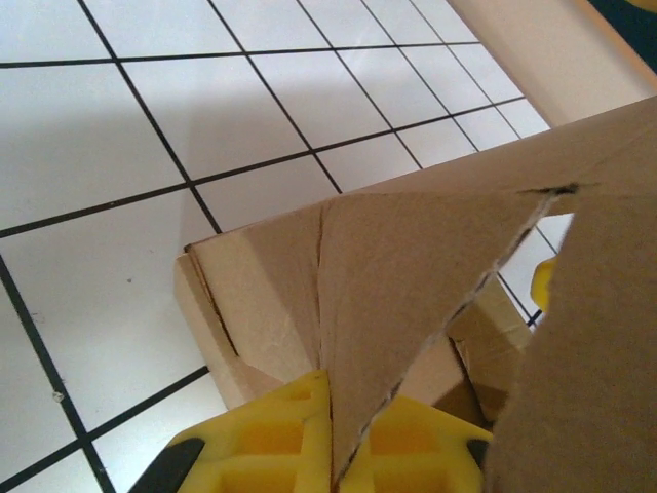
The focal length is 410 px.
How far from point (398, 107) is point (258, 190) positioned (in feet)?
0.638

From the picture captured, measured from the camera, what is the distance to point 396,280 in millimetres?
63

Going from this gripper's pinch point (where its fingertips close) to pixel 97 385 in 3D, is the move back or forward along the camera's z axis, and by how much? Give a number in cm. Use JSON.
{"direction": "forward", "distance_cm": 8.0}

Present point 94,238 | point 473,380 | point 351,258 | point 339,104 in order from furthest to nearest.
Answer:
point 339,104 → point 473,380 → point 94,238 → point 351,258

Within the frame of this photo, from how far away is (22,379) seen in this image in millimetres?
163

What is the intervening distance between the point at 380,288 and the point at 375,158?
0.923ft

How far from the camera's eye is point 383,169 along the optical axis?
1.092 feet

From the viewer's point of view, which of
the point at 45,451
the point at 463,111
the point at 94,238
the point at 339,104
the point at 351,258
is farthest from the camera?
the point at 463,111

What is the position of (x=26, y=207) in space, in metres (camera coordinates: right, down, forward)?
(-0.145, -0.020, 0.194)

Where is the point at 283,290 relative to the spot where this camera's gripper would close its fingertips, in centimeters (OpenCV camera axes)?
(-1.4, -2.2, 2.3)

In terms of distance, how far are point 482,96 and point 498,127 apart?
5.0 centimetres

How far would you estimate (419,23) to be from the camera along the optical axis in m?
0.498

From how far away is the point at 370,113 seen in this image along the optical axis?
361mm

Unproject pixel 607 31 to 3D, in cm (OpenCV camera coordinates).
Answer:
(34.7, -26.9, 49.8)

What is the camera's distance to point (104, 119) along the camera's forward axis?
0.772 feet

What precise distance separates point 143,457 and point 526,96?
23.57 inches

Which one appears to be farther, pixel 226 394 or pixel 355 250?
pixel 226 394

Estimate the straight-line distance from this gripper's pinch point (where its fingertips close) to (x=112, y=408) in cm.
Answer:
12.7

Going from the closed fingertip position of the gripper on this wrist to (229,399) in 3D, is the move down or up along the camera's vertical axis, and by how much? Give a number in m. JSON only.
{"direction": "down", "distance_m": 0.034}

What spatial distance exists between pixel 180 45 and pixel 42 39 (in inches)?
3.31

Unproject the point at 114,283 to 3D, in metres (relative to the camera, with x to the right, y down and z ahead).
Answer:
(-0.103, 0.017, 0.197)

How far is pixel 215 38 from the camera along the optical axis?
0.312 meters

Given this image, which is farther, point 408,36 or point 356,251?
point 408,36

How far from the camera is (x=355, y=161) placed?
32.1 centimetres

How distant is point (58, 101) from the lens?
0.227 meters

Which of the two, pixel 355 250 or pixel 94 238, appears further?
pixel 94 238

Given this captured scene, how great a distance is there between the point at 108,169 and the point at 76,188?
0.020 m
